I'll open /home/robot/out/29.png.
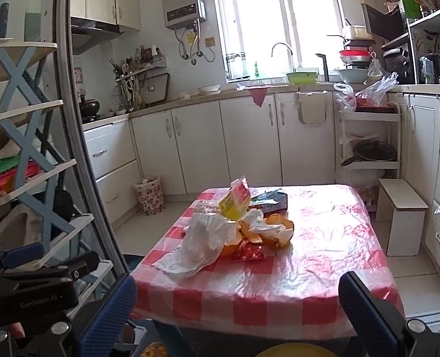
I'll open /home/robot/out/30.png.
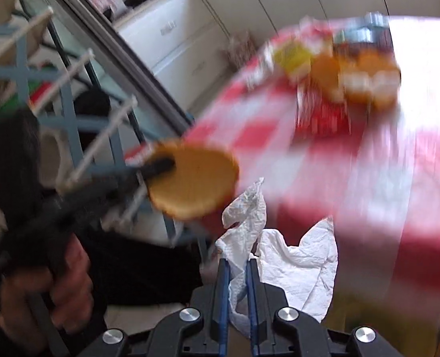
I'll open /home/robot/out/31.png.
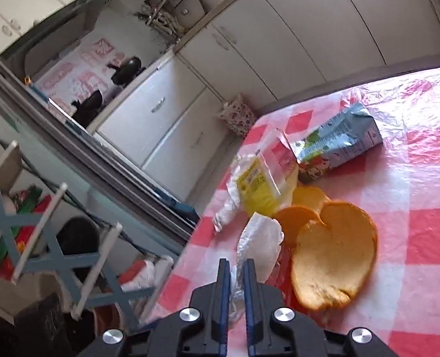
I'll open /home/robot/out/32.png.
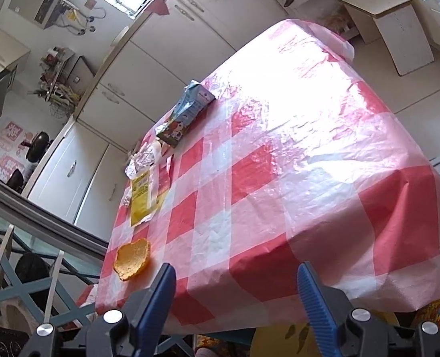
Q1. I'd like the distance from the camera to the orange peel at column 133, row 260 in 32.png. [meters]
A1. Estimated at 0.30 m.

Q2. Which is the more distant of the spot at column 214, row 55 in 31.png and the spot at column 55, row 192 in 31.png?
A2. The spot at column 214, row 55 in 31.png lies farther out.

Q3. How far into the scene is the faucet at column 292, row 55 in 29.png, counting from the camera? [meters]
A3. It's about 1.77 m away.

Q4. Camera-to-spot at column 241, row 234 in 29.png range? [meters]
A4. Maybe 0.51 m.

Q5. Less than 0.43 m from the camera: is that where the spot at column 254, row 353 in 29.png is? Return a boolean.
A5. False

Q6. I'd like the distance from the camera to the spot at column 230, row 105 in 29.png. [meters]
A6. Roughly 1.60 m.

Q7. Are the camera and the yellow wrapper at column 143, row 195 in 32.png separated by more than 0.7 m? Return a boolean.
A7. False

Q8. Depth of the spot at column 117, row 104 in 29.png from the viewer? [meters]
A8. Roughly 2.25 m from the viewpoint.

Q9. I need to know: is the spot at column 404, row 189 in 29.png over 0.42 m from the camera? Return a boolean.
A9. True

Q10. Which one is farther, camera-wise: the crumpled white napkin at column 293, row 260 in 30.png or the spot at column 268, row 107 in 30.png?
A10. I think the spot at column 268, row 107 in 30.png.

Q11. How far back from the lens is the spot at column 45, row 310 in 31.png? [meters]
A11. 0.15 m.

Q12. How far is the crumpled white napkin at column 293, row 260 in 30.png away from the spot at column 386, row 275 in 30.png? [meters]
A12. Just about 0.08 m.

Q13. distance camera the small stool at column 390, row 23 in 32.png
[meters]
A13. Depth: 0.52 m.

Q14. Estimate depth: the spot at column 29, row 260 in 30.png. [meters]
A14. The depth is 0.12 m.

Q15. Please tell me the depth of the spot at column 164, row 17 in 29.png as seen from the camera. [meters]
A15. It's about 1.86 m away.

